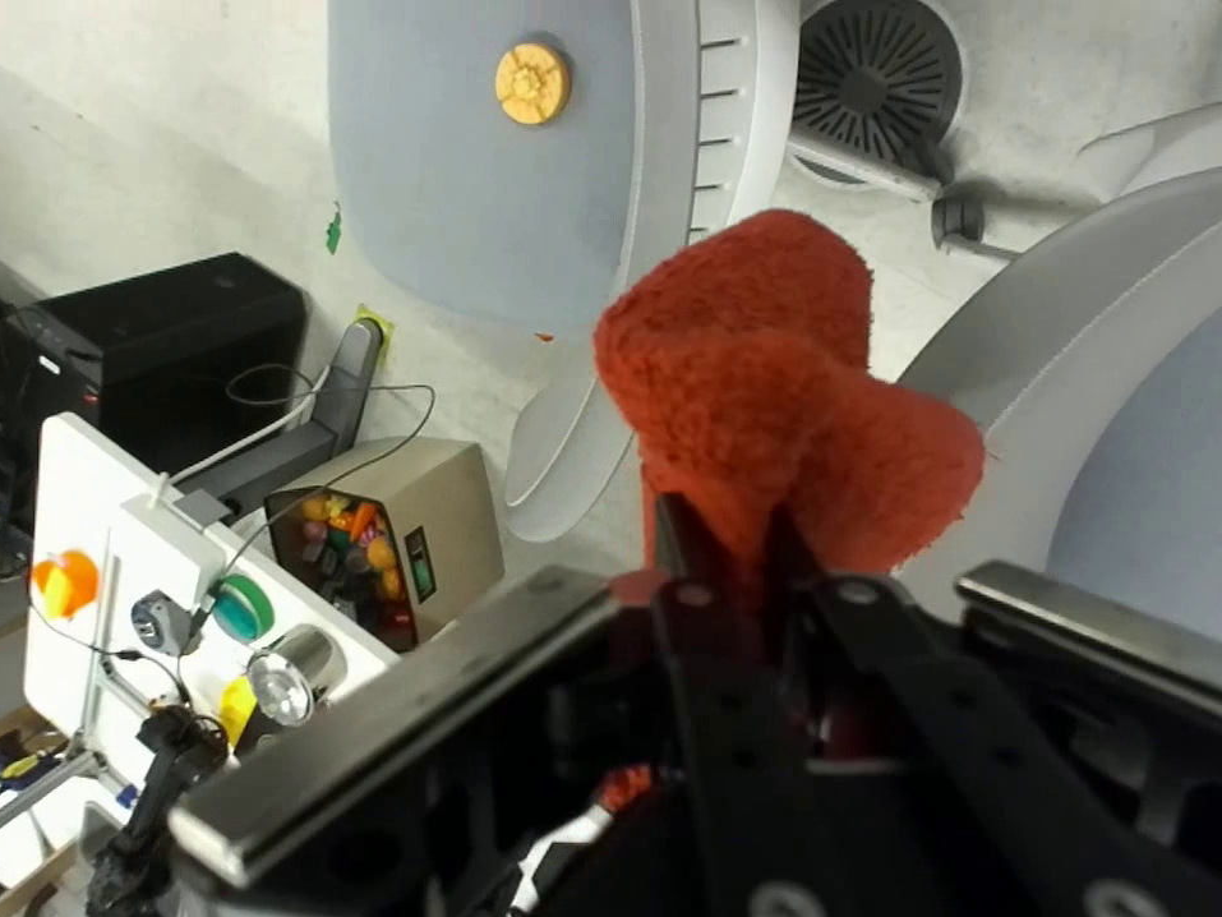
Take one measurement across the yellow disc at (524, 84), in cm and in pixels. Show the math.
Physical span ≈ 7.8 cm
Opposite edges: (494, 84), (571, 84)
Span in pixels = 571 - 494 = 77 px
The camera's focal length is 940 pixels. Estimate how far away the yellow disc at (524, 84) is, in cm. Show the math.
Distance from the camera = focal length × physical span / span in pixels = 940 × 7.8 / 77 = 95.2 cm
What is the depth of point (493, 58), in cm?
92.4
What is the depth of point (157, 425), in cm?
153.3
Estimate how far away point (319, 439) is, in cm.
175.0
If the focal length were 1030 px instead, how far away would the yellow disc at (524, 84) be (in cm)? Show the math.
Distance from the camera = focal length × physical span / span in pixels = 1030 × 7.8 / 77 = 104.3 cm
